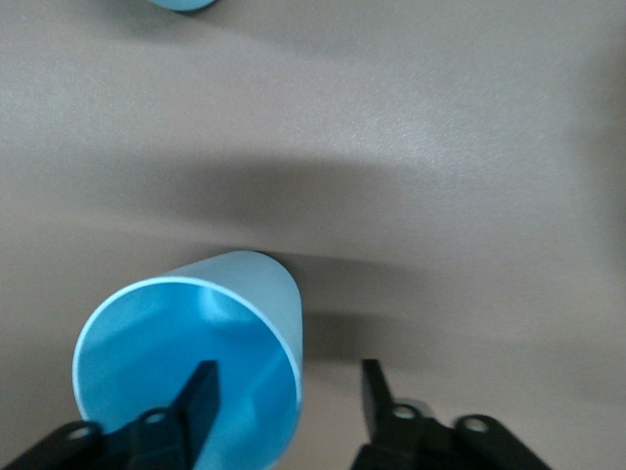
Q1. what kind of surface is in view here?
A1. plain greyish-beige, slightly shiny surface

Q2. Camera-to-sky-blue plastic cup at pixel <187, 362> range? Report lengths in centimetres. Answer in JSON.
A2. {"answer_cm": 18.1}

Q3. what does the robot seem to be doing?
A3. grasping a cup by its rim

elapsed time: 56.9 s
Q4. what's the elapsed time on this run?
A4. The elapsed time is 56.9 s.

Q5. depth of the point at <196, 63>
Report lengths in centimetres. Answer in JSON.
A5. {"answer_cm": 18.2}

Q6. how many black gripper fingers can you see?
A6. two

